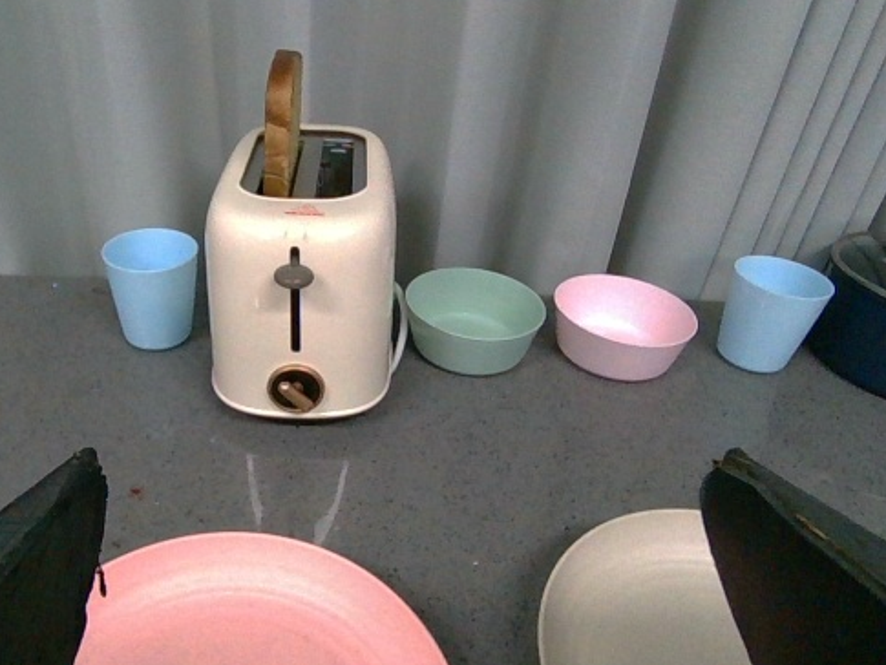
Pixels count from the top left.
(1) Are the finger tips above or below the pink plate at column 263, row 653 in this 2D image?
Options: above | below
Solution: above
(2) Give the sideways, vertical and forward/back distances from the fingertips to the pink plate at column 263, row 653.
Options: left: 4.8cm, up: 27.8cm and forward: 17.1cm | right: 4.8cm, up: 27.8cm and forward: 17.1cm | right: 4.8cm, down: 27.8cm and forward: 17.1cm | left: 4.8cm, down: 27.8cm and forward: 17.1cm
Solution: left: 4.8cm, down: 27.8cm and forward: 17.1cm
